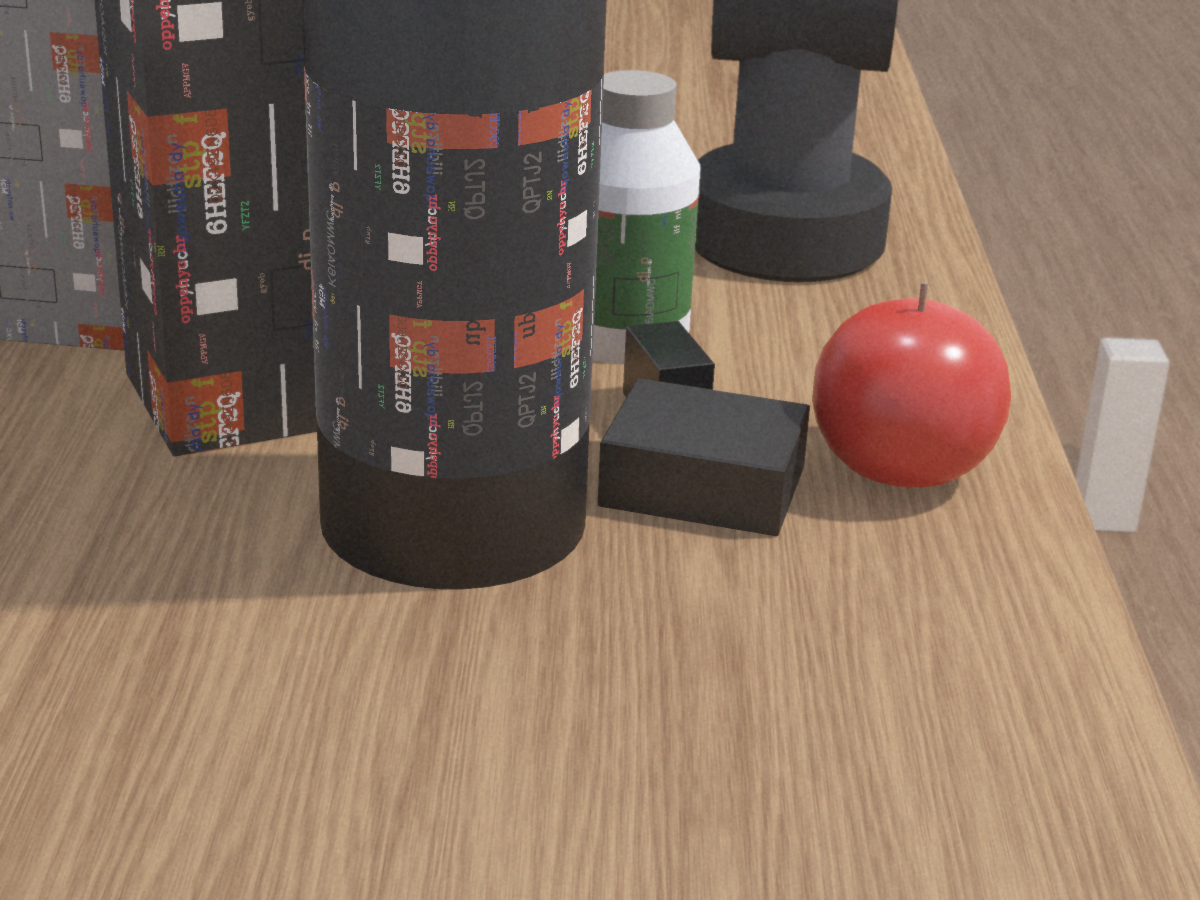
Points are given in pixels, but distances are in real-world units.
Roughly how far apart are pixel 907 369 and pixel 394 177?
0.628ft

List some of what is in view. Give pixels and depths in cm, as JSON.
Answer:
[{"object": "box", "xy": [704, 456], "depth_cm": 64.4}]

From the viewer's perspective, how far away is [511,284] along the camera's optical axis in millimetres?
570

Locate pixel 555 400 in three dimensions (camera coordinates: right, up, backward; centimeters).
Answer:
(-1.4, 1.5, -59.9)

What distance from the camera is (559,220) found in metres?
0.57

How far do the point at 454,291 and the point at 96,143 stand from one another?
0.707 feet

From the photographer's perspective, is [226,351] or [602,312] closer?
[226,351]

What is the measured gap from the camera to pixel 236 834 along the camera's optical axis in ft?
1.67

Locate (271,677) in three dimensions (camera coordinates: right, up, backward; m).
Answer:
(-0.095, -0.066, -0.569)

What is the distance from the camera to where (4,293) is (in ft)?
2.45

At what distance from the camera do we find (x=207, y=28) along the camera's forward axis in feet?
2.03

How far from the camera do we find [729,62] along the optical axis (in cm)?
111.0

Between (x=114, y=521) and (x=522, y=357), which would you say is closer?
(x=522, y=357)

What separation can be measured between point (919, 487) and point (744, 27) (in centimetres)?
22.9

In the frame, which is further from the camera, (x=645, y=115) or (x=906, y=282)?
(x=906, y=282)

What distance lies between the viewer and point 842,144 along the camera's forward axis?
83.2 cm

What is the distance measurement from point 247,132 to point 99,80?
0.10 meters

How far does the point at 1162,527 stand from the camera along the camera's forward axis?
2.49m
